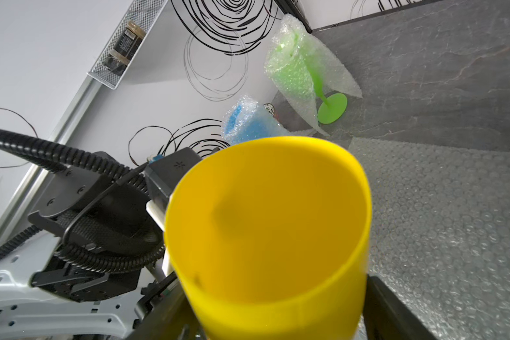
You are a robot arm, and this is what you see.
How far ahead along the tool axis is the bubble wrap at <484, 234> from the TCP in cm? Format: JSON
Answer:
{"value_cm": 12.2}
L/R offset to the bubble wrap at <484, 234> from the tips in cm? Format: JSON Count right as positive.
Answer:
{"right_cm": 22.5}
